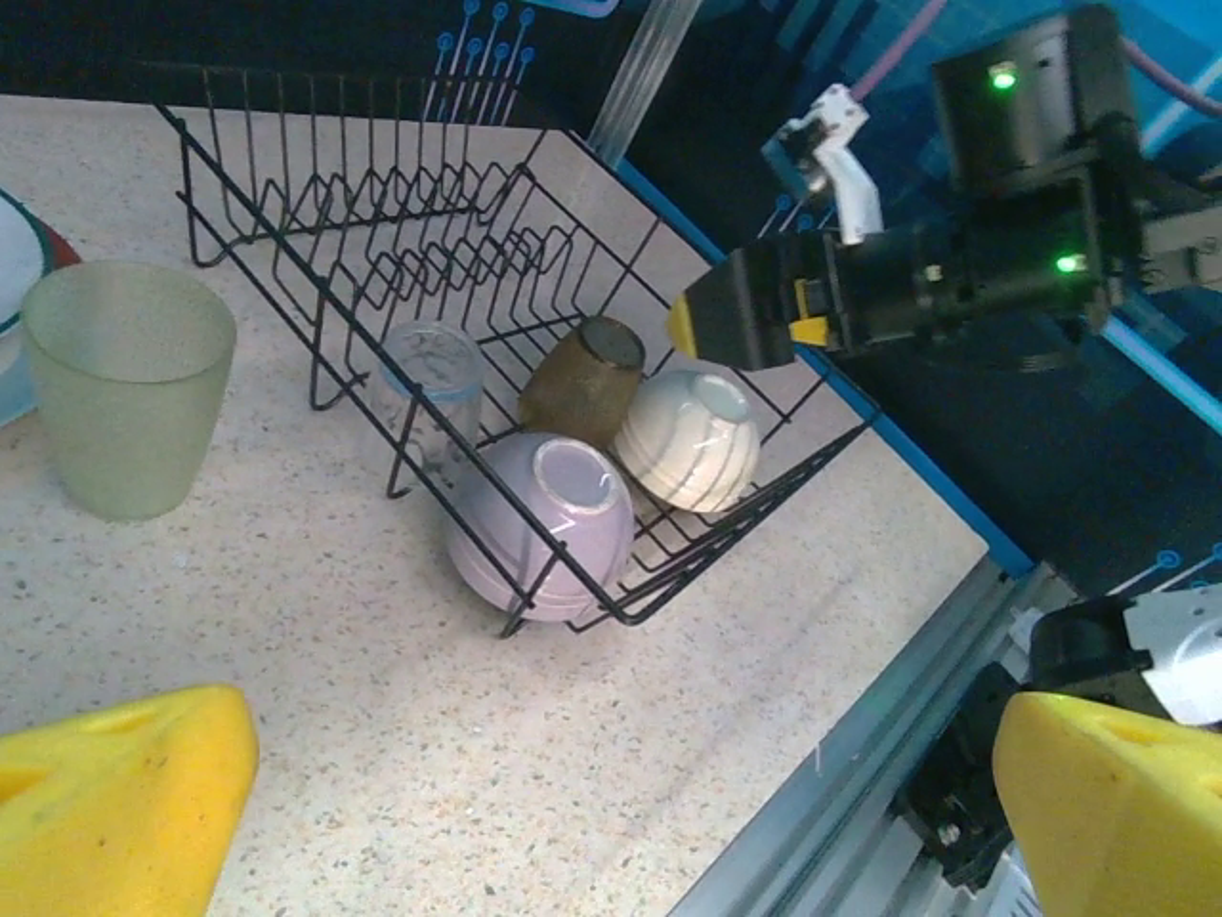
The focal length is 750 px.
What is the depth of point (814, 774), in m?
0.47
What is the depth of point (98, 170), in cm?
52.9
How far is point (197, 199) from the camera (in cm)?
55.5
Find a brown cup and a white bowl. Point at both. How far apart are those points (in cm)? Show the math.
Brown cup: pixel (579, 392), depth: about 48.4 cm
White bowl: pixel (690, 438), depth: about 51.1 cm
Offset in the image plane: about 8.0 cm
Depth offset = 51.1 - 48.4 = 2.7 cm
Distance = sqrt(offset in the image plane^2 + depth offset^2) = sqrt(8.0^2 + 2.7^2) = 8.4 cm
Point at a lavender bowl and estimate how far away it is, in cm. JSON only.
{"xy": [566, 482], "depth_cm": 40.6}
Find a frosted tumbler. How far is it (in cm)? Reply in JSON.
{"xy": [128, 342], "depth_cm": 33.4}
